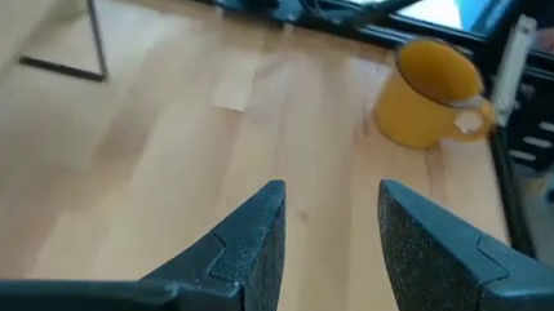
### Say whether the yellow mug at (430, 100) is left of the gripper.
no

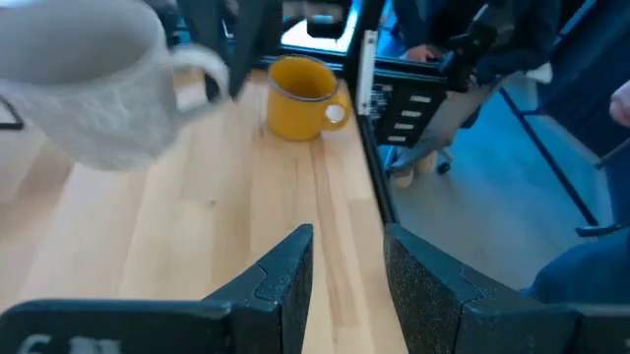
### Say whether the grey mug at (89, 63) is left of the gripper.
yes

